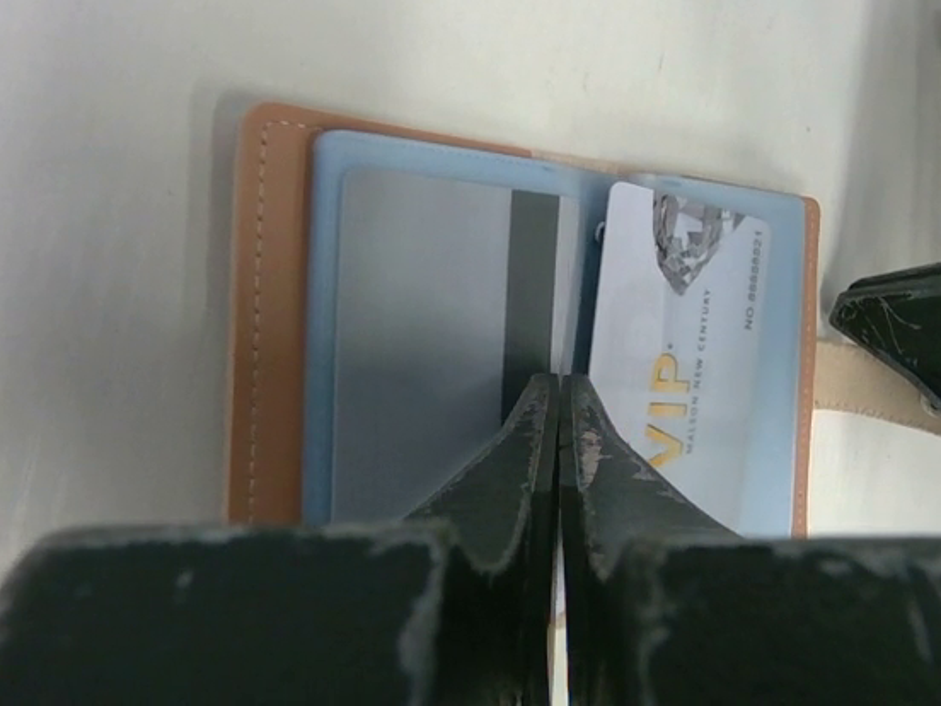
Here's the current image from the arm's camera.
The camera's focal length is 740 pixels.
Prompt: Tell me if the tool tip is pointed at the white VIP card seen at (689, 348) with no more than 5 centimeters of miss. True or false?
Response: true

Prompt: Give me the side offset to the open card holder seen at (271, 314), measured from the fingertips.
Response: left: 47 millimeters

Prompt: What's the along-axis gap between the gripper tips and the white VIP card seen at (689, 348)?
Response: roughly 18 millimeters

